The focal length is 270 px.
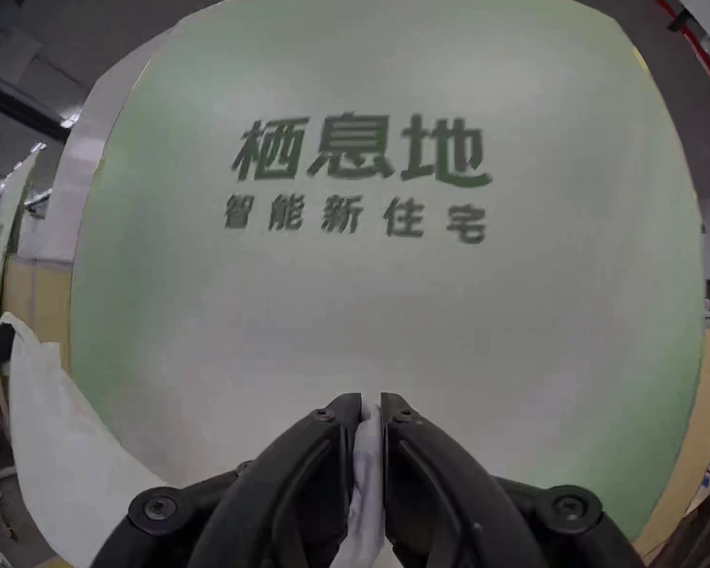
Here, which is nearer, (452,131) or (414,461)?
(414,461)

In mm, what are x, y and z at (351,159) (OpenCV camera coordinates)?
(-4, -137, 281)

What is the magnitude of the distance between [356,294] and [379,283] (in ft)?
0.082

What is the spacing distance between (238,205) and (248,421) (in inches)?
9.83

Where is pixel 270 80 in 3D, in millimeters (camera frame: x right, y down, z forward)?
(-127, -294, 312)

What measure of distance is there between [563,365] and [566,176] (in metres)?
0.218

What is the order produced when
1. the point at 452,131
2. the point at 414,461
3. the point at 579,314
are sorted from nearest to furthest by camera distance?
1. the point at 414,461
2. the point at 579,314
3. the point at 452,131

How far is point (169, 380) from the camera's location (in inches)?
11.44

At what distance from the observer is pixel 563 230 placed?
239 mm

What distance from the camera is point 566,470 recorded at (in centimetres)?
20.6

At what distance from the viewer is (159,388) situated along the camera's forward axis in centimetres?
29.2

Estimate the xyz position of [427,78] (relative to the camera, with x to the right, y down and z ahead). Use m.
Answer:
(0.091, -0.266, 0.278)

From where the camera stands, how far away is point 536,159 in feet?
0.818

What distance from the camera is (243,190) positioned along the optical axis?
29.8cm

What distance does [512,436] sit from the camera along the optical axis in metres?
0.227

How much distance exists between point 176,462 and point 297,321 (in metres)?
0.296

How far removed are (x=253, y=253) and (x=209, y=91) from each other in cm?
30.7

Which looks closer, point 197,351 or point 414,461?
point 414,461

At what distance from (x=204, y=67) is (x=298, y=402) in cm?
56.6

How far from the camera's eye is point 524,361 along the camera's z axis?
0.234 metres

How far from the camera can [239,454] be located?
26.9 centimetres

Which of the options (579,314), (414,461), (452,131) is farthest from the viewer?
(452,131)

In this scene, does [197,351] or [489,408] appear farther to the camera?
[197,351]
